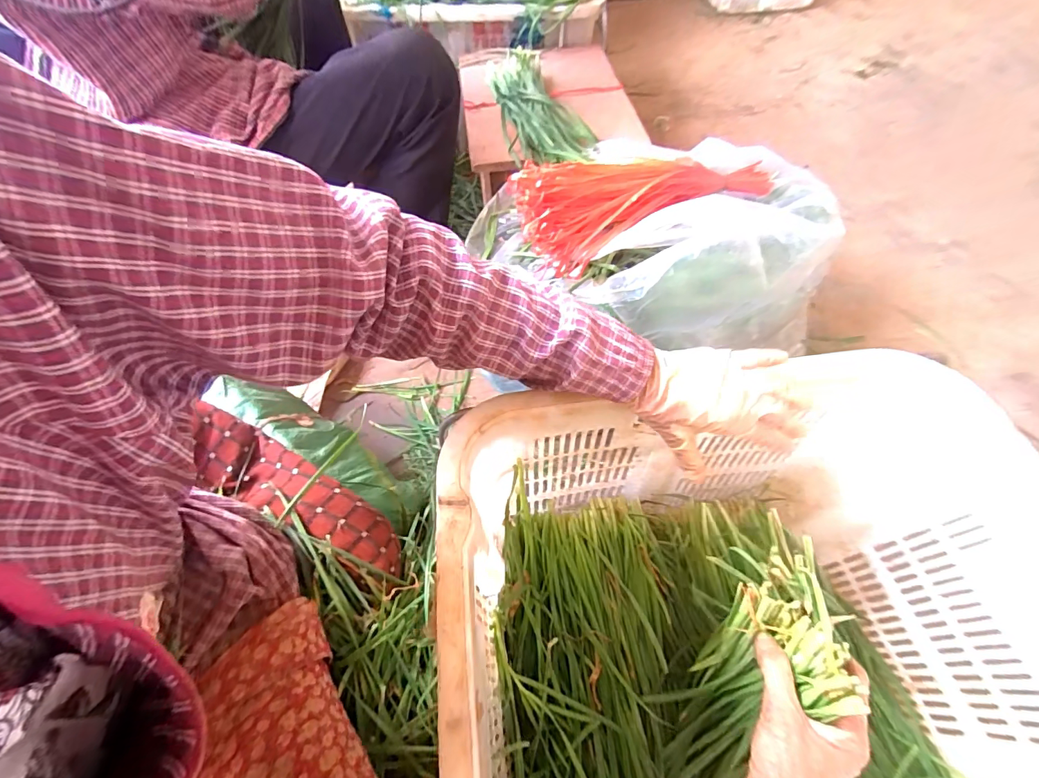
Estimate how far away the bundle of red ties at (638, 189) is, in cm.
60.9
